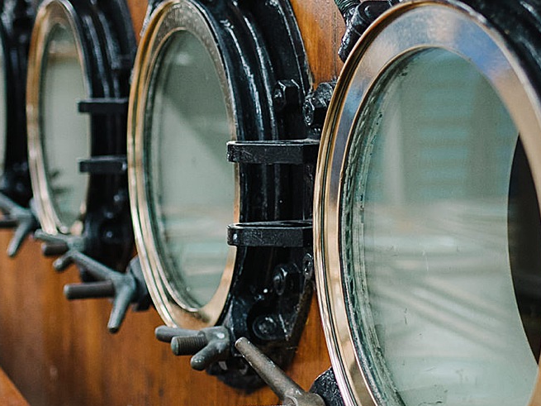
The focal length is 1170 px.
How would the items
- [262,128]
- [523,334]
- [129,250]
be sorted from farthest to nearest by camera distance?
[129,250] > [262,128] > [523,334]

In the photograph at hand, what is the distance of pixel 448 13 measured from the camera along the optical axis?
1189 mm

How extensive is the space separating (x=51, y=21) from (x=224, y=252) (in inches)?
37.6

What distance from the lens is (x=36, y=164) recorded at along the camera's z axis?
2989 millimetres

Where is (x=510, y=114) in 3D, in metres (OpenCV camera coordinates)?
(0.24, -0.09, 1.18)

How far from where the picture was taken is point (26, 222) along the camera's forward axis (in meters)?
3.04

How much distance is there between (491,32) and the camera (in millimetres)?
1115

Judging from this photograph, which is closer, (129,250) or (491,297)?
(491,297)

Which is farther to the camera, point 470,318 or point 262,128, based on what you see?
point 262,128

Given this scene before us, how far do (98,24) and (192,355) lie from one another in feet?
2.85

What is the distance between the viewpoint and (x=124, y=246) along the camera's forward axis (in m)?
2.51

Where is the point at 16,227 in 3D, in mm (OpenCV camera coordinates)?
(-688, 66, 3197)

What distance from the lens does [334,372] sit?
1526 mm

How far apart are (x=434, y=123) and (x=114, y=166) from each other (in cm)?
113

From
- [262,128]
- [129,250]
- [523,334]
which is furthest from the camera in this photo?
[129,250]

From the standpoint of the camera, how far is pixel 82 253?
2.55 m

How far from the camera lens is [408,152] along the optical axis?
4.54ft

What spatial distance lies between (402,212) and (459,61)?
0.75 ft

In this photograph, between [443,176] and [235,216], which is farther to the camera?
[235,216]

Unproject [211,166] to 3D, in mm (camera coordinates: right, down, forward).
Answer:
(-103, -65, 2069)

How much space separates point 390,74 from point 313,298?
476 millimetres

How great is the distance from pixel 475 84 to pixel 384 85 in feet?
0.48

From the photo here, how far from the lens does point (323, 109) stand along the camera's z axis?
164 centimetres
